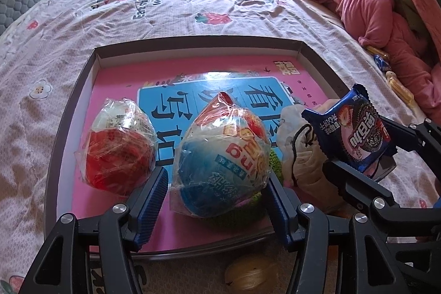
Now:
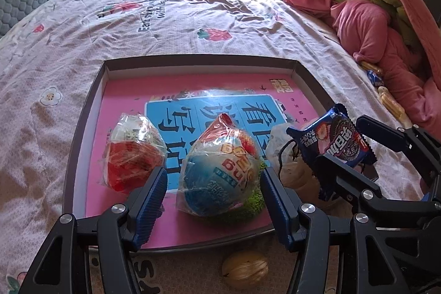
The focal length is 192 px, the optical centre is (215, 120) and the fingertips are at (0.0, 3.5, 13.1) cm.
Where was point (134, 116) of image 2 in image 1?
[120, 101]
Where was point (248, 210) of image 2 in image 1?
[255, 208]
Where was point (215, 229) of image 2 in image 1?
[218, 232]
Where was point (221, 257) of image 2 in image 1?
[224, 262]
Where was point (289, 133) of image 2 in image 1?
[305, 117]
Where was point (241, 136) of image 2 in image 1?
[247, 115]
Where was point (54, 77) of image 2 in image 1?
[44, 70]
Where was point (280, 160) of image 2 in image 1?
[294, 149]
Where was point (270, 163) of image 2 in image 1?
[282, 152]
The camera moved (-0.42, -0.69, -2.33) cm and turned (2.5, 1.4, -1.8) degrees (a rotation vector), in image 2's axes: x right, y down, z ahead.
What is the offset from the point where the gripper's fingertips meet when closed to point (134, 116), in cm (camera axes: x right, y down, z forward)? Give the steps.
Same point in image 1: (120, 101)
Lens distortion: too large to triangulate
Depth ~ 14.7 cm
Right of the camera ~ -6.6 cm
Down from the camera ~ -0.4 cm
From the fingertips = (right, down, depth) - fingertips = (-6.6, -0.4, 14.7) - (0.0, 3.5, 13.1) = (-6.6, -3.9, 1.6) cm
Would the fingertips close on that exact spot? no
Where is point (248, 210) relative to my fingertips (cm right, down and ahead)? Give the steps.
Same point in image 1: (255, 208)
Lens distortion: too large to triangulate
Depth ~ 13.1 cm
Right of the camera ~ 2.4 cm
Down from the camera ~ 6.7 cm
From the fingertips = (right, down, depth) - fingertips = (2.4, 6.7, 13.1) - (0.0, 3.5, 13.1) = (2.4, 3.2, 0.0) cm
Would the fingertips close on that exact spot? no
